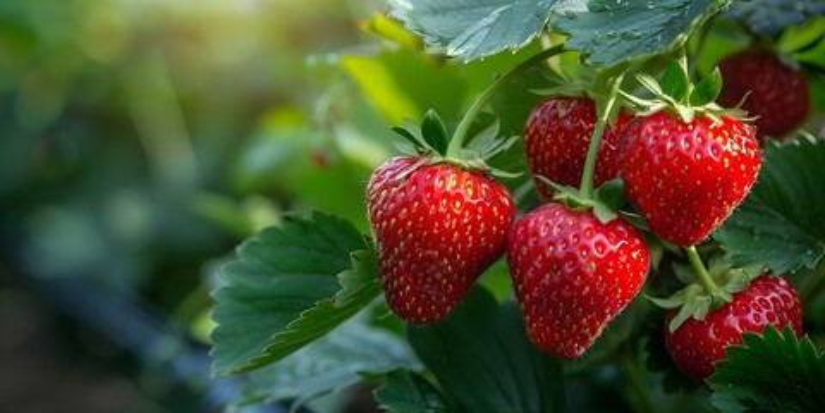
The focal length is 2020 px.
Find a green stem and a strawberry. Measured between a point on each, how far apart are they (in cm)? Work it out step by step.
Green stem: pixel (597, 141), depth ≈ 45.5 cm
Strawberry: pixel (433, 233), depth ≈ 46.9 cm
Difference across the image ≈ 4.2 cm
Depth difference = 46.9 - 45.5 = 1.4 cm
Distance = √(difference across the image² + depth difference²) = √(4.2² + 1.4²) = 4.4 cm
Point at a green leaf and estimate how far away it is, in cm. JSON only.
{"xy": [286, 291], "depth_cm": 52.2}
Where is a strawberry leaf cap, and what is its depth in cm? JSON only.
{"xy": [683, 95], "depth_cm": 45.8}
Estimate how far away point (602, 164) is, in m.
0.472
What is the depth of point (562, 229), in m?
0.456
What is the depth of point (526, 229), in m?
0.460
